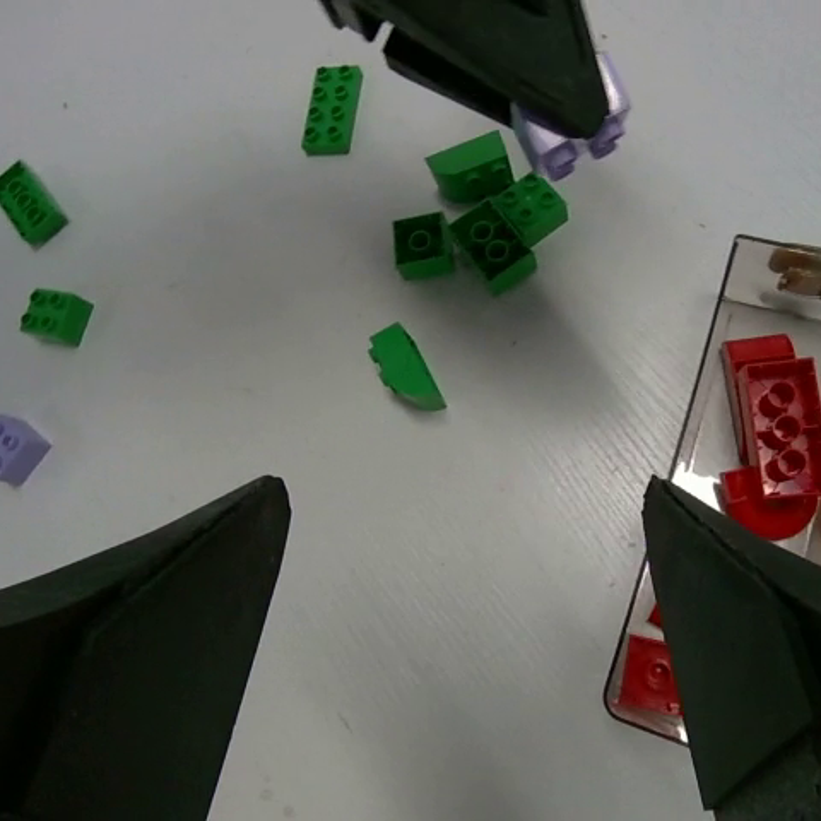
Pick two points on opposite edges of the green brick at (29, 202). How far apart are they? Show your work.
True size ~ 3.3 cm
Opposite edges: (9, 217), (47, 190)
Size in the image = sqrt((47 - 9)**2 + (217 - 190)**2) = 47 px
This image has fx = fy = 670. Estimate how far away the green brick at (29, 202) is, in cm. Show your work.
Depth = focal length * true size / size in the image = 670 * 3.3 / 47 = 47.0 cm
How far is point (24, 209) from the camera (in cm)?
47.8
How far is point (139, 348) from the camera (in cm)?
43.9
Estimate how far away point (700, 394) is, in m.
0.365
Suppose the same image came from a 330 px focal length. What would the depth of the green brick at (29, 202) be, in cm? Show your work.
Depth = focal length * true size / size in the image = 330 * 3.3 / 47 = 23.2 cm
